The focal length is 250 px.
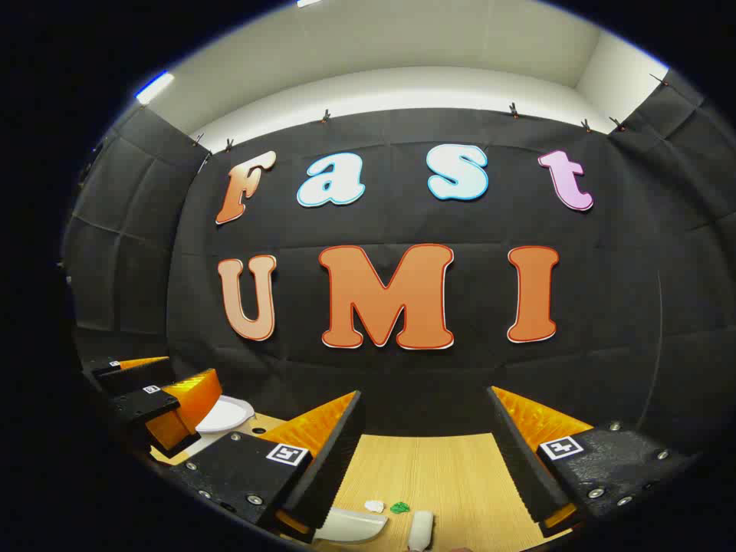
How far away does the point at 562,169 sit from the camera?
0.506 meters

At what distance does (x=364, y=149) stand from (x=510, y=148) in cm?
44.4

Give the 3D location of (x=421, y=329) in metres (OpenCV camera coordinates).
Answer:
(0.122, 0.142, 0.549)

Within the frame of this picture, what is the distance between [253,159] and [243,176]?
3.67 inches

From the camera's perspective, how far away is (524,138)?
549 millimetres

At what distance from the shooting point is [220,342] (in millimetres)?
683

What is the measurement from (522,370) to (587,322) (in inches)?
9.39

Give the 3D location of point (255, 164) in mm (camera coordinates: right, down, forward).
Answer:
(-438, -459, 755)

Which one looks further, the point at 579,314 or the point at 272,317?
the point at 272,317

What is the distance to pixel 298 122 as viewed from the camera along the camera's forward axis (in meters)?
0.790

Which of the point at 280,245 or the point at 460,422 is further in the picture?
the point at 280,245

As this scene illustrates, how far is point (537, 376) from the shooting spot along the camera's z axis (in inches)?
18.39

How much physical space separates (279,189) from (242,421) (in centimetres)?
71.1

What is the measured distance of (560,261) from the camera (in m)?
0.482

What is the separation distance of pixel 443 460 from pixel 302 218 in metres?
0.828

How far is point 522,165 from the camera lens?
53.8 cm

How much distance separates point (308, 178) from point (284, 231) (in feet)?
0.653

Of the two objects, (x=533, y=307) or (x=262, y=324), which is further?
(x=262, y=324)

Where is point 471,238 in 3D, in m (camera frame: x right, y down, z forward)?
(0.247, -0.106, 0.545)

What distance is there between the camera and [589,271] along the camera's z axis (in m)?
0.456

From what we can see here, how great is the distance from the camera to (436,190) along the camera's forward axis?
0.579 metres
